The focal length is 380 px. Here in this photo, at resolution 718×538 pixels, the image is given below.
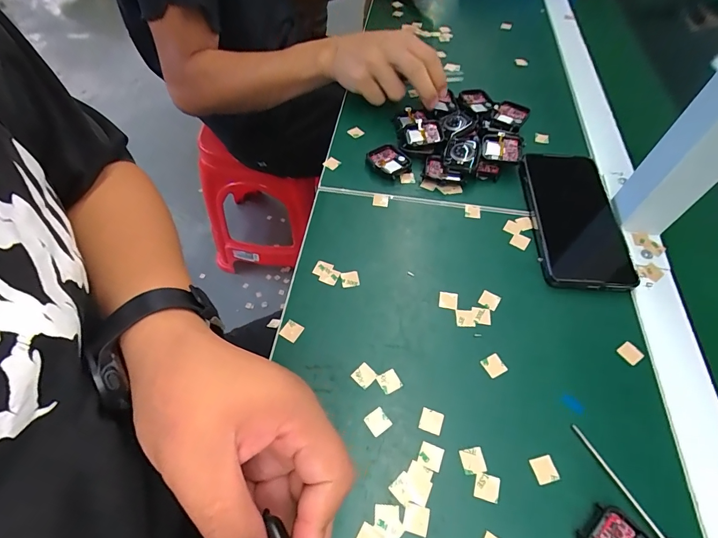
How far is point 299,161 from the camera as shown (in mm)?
740

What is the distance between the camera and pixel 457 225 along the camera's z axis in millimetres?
384

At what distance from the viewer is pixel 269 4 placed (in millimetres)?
670

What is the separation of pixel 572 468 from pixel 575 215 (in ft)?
0.922

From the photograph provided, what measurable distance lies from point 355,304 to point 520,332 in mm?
140

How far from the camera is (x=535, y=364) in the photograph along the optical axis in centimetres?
30.3

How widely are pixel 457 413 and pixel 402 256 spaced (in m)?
0.142

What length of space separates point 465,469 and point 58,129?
350 millimetres

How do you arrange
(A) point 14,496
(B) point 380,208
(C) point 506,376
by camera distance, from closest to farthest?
(A) point 14,496, (C) point 506,376, (B) point 380,208

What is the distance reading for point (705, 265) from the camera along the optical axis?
55.6 centimetres

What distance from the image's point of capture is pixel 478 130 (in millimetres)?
442

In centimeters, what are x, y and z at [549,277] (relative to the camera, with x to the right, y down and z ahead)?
(16.9, 0.8, 34.2)

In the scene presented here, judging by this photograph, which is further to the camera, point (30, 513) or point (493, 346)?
point (493, 346)

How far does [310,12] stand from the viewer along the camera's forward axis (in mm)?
961

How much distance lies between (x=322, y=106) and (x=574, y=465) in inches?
20.33

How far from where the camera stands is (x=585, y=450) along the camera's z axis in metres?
0.267

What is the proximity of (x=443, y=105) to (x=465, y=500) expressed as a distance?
0.406 metres

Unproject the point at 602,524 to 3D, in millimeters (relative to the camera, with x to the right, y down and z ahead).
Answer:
(150, 158, 237)

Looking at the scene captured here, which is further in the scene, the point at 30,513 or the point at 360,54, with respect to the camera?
the point at 360,54

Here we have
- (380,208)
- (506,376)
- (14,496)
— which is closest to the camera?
(14,496)

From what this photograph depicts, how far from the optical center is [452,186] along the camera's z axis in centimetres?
40.4

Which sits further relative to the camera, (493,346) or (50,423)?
(493,346)

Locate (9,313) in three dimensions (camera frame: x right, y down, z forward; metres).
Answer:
(-0.151, 0.019, 0.166)
